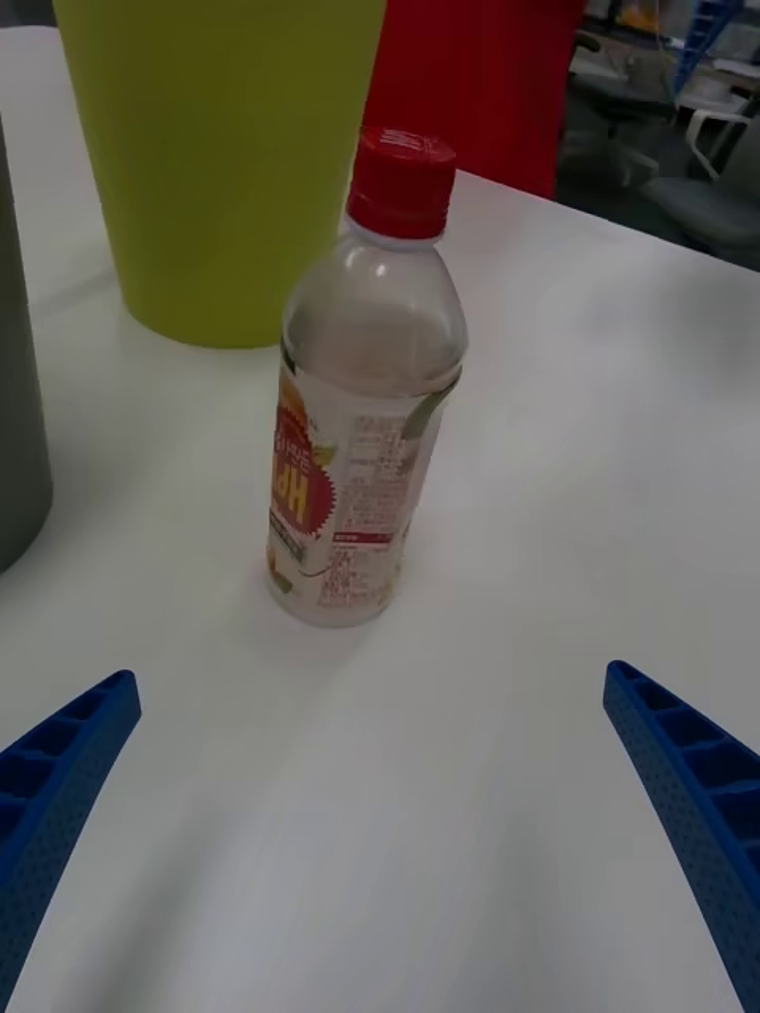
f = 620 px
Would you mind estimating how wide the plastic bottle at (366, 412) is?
It's about 2.4 in across.
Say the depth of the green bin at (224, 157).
It's roughly 13.8 in from the lens.
